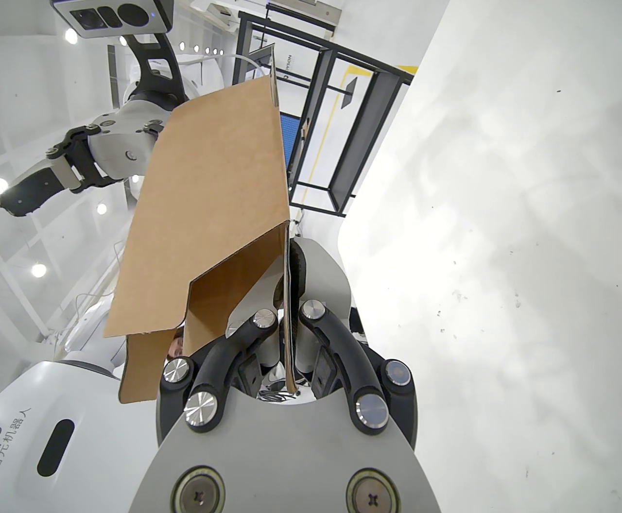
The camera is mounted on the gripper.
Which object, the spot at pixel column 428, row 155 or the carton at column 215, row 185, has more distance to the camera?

spot at pixel column 428, row 155

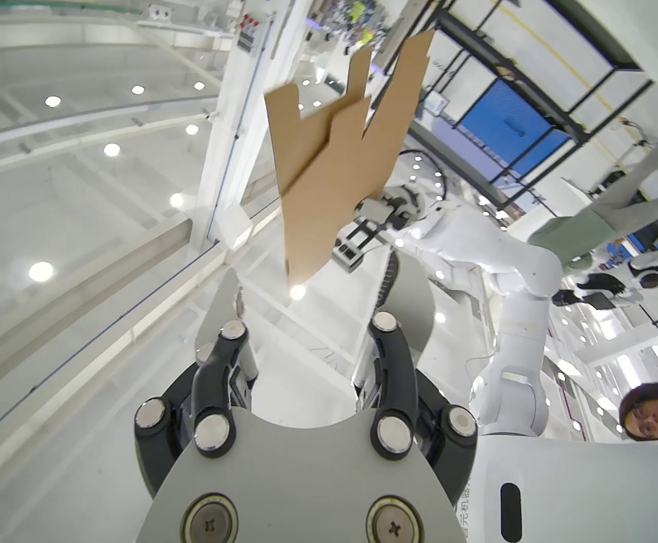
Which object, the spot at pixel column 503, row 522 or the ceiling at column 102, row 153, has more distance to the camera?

ceiling at column 102, row 153

